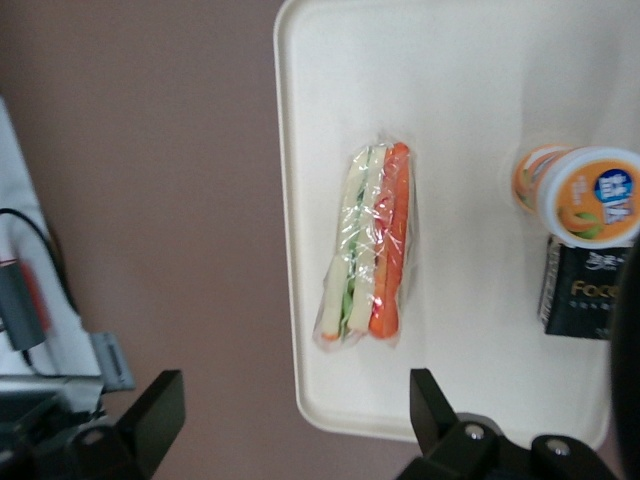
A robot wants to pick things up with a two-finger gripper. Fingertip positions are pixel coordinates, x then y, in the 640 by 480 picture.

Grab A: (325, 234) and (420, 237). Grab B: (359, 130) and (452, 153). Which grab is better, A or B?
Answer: A

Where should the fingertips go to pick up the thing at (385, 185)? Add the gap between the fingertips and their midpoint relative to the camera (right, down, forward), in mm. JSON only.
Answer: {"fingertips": [[323, 231], [422, 241]], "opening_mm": 68, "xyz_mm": [33, -3, 268]}

